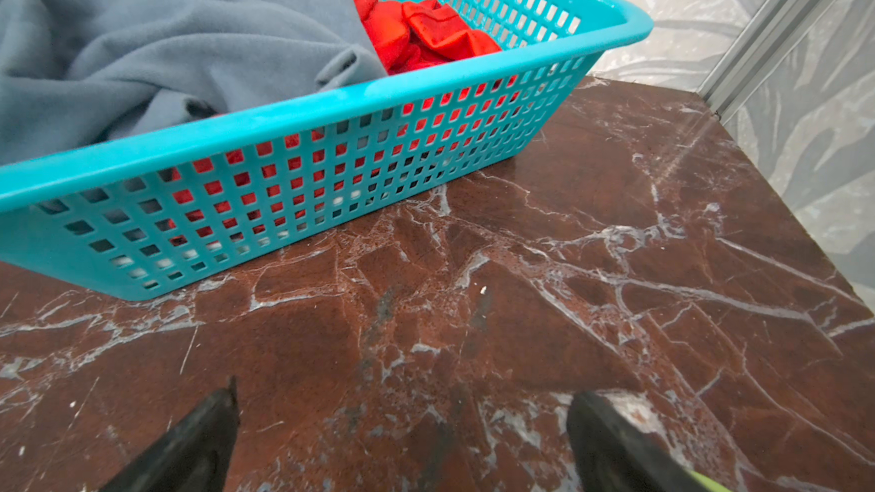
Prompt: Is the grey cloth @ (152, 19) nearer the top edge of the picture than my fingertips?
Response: Yes.

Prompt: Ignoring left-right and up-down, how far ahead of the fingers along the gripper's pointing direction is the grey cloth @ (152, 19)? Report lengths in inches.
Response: Around 4.4 inches.

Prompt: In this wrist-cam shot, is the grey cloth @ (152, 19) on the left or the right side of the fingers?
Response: Left.

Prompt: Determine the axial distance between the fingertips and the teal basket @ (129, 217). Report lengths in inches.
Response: Around 1.9 inches.

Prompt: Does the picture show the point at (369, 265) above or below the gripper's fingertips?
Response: Above.

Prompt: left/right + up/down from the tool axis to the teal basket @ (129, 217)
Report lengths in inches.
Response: Left by 3.8 inches, then up by 1.2 inches.

